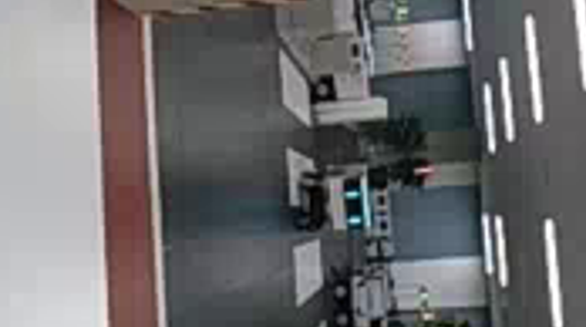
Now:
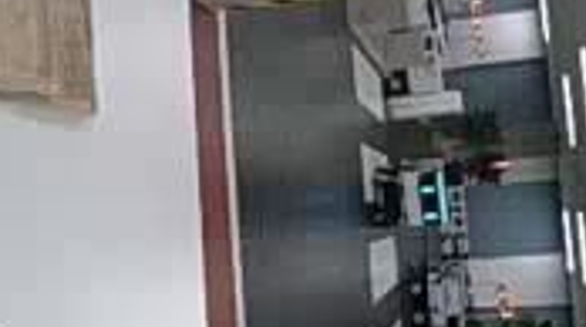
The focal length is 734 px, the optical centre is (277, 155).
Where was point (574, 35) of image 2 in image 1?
[494, 46]
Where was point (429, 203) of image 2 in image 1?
[353, 208]
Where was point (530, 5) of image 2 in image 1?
[454, 15]
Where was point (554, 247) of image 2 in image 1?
[473, 251]
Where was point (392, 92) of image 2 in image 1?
[319, 98]
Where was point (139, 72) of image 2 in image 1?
[41, 100]
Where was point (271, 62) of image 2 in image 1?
[197, 67]
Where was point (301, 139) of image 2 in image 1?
[226, 144]
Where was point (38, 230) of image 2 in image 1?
out of view
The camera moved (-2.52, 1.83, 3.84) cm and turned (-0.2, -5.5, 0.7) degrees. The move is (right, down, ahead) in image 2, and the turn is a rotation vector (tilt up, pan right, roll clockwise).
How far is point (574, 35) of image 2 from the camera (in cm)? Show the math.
Same point in image 1: (494, 46)
Lens distortion: small
With the camera's turn undone = (494, 46) rotated by (0.2, 5.5, -0.7) degrees = (572, 36)
Disparity in x = 572 - 574 = -2 px, too small to triangulate
Depth: about 885.4 cm
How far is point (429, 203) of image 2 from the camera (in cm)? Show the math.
Same point in image 1: (353, 208)
Lens distortion: small
With the camera's turn undone = (353, 208) rotated by (0.2, 5.5, -0.7) degrees = (426, 205)
Disparity in x = 426 - 429 = -3 px, too small to triangulate
Depth: about 718.3 cm
